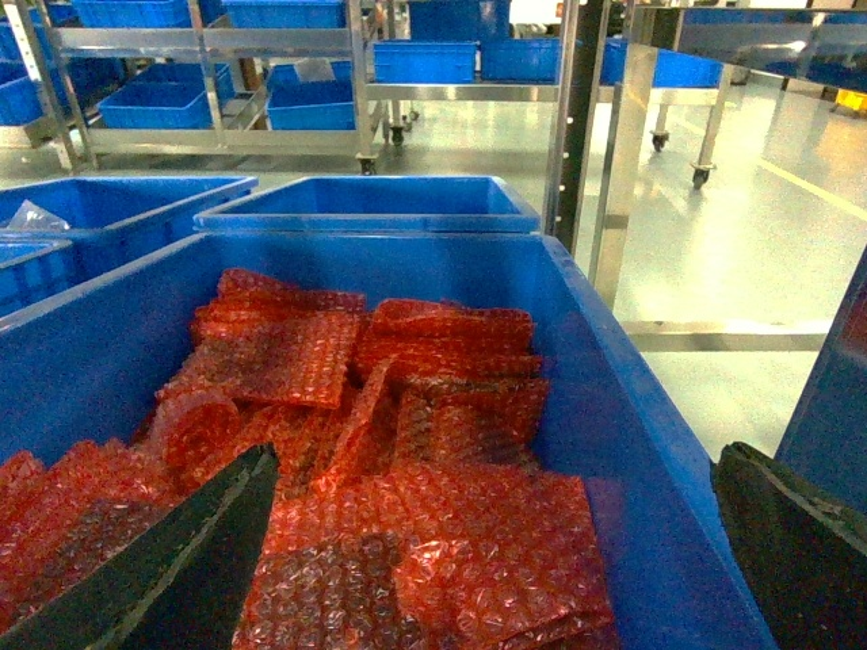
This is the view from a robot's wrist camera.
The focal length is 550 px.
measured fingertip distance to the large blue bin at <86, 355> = 13.5 in.
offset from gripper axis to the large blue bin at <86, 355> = 9.5 in left; 4.5 in down.
